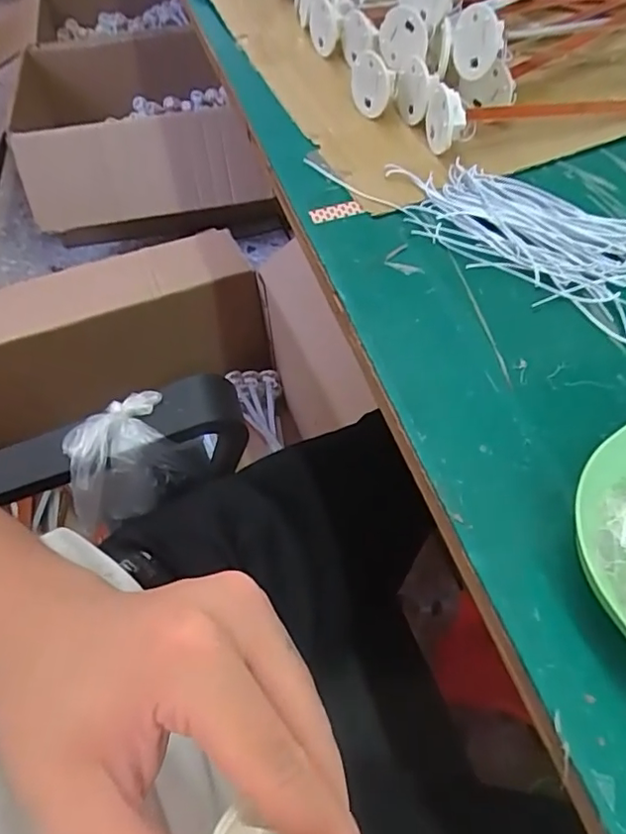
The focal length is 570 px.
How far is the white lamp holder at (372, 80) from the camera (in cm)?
38.2
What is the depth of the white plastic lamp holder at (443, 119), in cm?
34.8
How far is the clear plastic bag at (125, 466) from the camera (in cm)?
46.6
